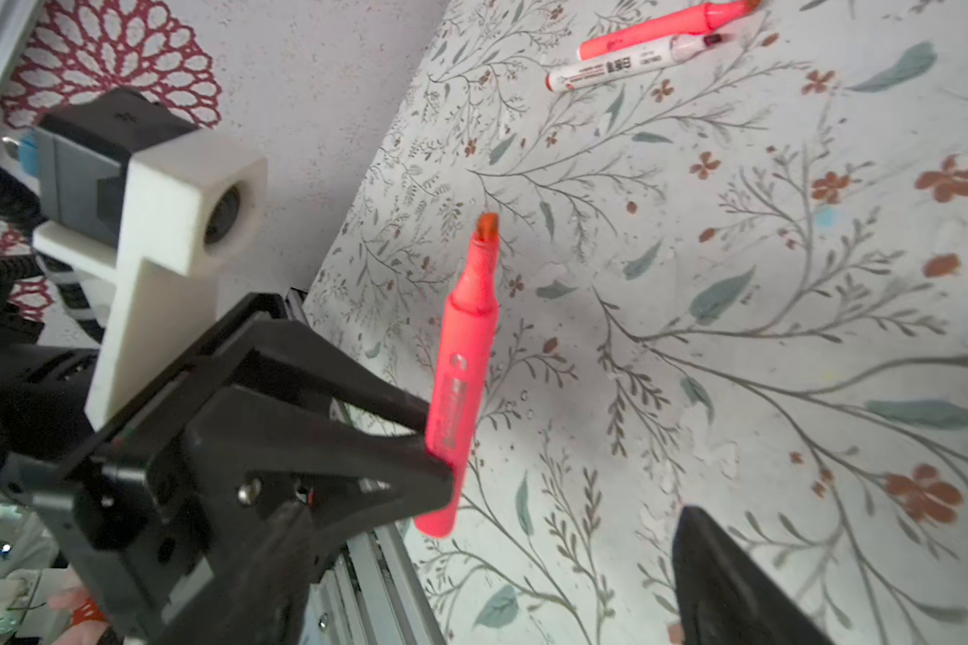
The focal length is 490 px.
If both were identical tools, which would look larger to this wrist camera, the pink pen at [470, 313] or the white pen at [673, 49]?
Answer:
the pink pen
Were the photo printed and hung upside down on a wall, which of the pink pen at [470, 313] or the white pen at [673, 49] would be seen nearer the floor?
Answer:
the white pen
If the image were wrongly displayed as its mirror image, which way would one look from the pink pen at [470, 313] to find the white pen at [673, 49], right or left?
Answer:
left
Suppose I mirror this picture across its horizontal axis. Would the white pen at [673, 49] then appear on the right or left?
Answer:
right
